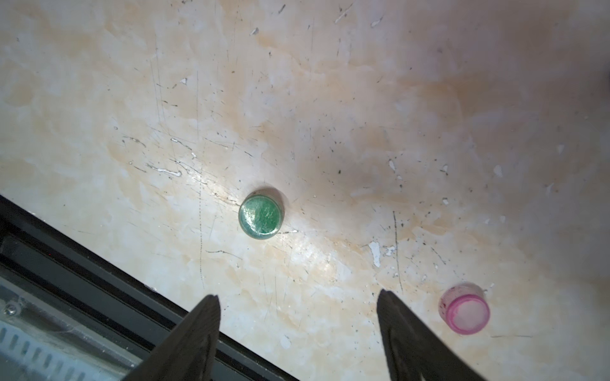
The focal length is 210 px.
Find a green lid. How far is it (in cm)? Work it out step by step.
Location: (261, 212)
Opposite edges: (244, 201), (276, 233)
Span in pixels = sqrt((276 - 244)**2 + (233 - 201)**2) = 45 px
True span ~ 3.2 cm
Distance from the camera = focal length * true span / span in pixels = 210 * 3.2 / 45 = 14.9 cm
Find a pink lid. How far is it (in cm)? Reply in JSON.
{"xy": [466, 310], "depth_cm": 16.9}
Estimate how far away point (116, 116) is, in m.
0.159
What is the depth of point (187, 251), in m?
0.177
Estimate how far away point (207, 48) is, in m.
0.149
